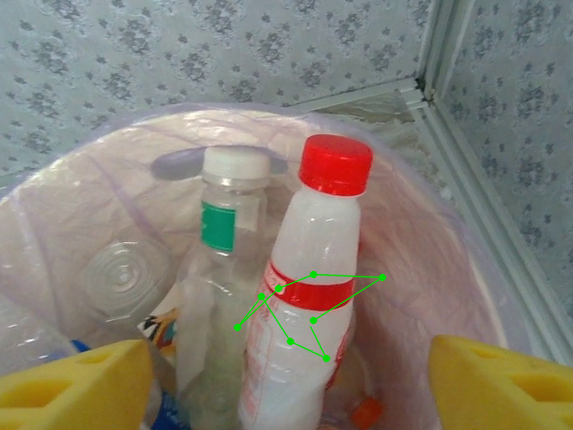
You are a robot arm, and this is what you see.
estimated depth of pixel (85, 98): 21 inches
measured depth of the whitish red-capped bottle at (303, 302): 6 inches
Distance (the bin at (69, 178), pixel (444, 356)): 8 inches
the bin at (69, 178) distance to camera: 8 inches
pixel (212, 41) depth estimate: 20 inches
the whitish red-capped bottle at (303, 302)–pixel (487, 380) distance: 4 inches
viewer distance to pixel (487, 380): 3 inches
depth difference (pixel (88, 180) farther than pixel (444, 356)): 5 inches
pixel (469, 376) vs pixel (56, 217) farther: pixel (56, 217)
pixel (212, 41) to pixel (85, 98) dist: 8 inches
